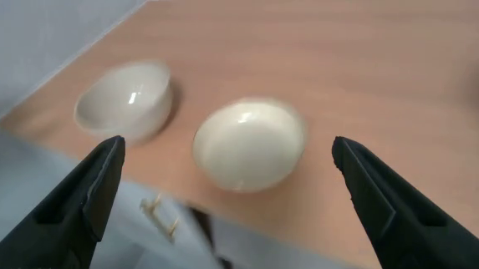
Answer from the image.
in this photo, which way does the deeper white bowl at 124,98 have to slide to end up at the shallower cream bowl at 249,144: right or left?
(A) right
(B) left
(A)
Assuming the deeper white bowl at 124,98 stays put, should the shallower cream bowl at 249,144 be carried down or up in the picture to reach it?
(A) up
(B) down
(A)
Is the shallower cream bowl at 249,144 less than 20 cm in width?
(A) No
(B) Yes
(B)
